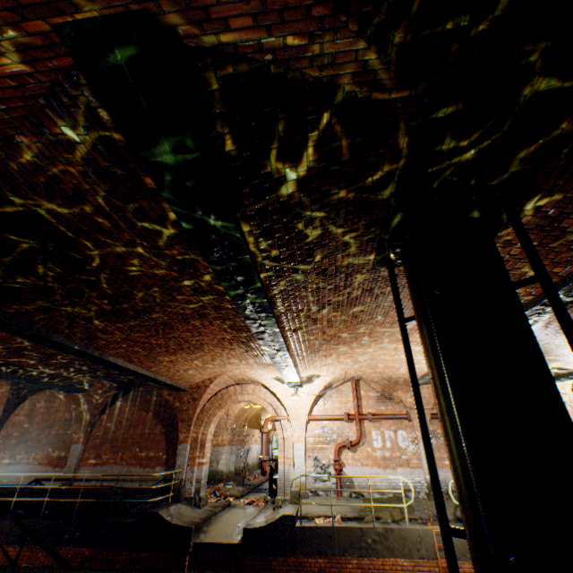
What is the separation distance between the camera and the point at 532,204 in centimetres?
330

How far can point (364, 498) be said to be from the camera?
421 inches

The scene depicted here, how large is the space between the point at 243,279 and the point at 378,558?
9811mm

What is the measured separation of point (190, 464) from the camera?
12.1m

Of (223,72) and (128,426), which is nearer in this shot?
(223,72)

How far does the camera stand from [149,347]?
8125 millimetres

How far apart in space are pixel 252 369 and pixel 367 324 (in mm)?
5469

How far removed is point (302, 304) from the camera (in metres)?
5.38

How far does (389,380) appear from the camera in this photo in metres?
11.6

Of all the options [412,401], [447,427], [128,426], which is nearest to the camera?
[447,427]

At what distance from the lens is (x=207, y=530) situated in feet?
32.2

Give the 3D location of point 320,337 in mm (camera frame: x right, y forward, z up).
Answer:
(880, 7312, -1314)

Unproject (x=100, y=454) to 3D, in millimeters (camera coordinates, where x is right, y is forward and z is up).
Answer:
(-8288, 12781, -7489)

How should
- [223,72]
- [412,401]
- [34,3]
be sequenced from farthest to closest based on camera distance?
[412,401]
[223,72]
[34,3]

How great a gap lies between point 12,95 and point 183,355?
805 centimetres

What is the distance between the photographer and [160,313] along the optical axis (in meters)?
6.27

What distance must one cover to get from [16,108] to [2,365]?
1092 cm

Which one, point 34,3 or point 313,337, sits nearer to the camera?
point 34,3

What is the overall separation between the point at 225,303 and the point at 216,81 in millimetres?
3717

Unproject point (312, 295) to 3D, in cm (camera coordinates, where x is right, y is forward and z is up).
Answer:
(46, 514, -17)

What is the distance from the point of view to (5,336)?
7508mm

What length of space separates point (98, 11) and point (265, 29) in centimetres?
89
